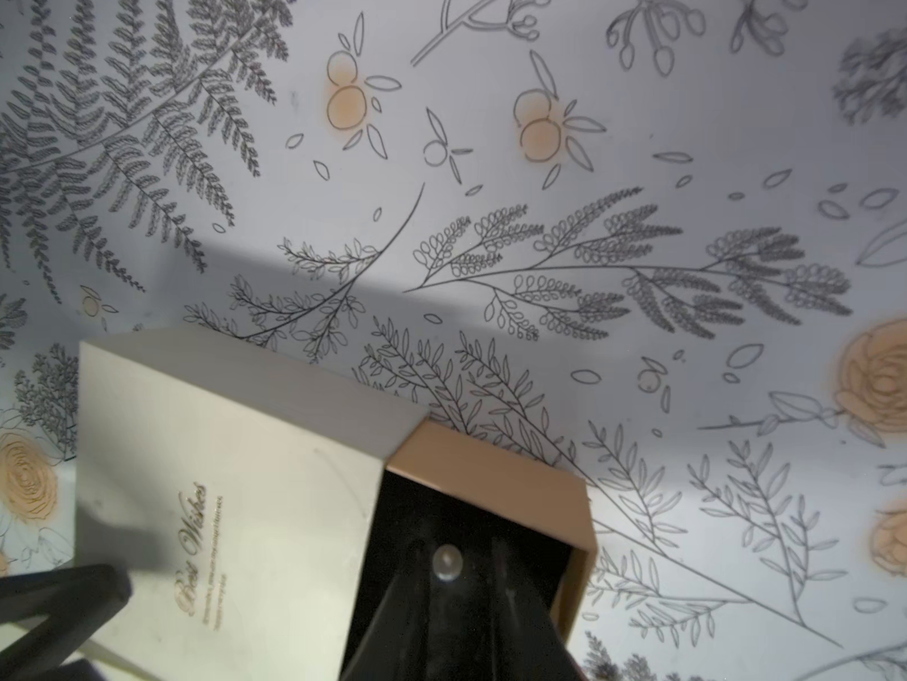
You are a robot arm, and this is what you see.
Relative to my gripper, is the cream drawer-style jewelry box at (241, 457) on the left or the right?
Left

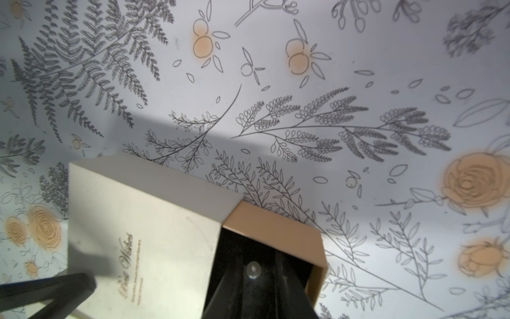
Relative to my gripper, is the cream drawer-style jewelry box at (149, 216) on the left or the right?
Left

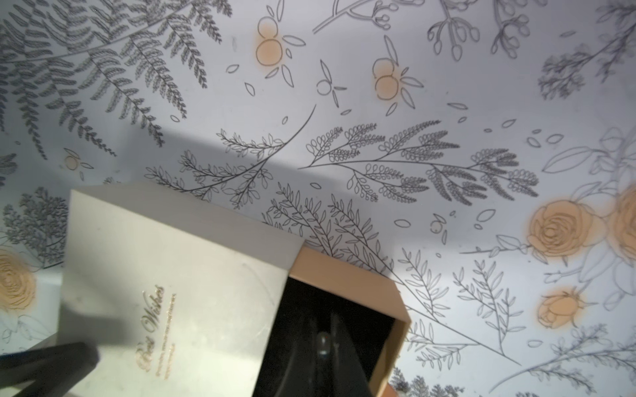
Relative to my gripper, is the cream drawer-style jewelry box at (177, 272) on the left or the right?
Left

